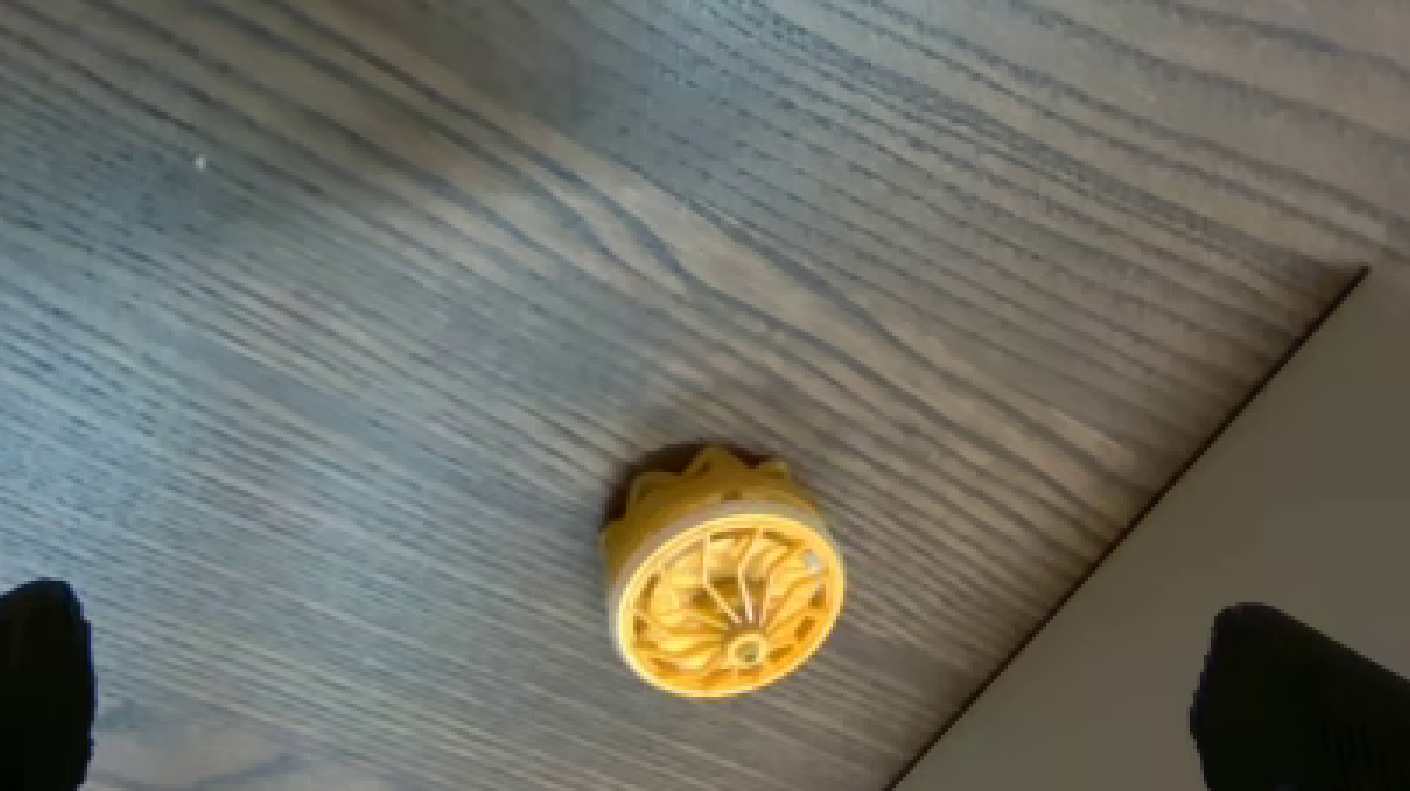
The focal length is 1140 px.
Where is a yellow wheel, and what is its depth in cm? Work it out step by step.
Pixel: (722, 547)
Edges: (613, 618), (823, 531)
Apparent size = sqrt((823 - 613)**2 + (618 - 531)**2) = 227 px
Actual size ~ 4.7 cm
Depth = focal length * actual size / apparent size = 1140 * 4.7 / 227 = 23.6 cm
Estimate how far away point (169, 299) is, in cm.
21.5
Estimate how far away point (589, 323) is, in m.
0.23
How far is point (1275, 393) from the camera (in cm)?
27.3
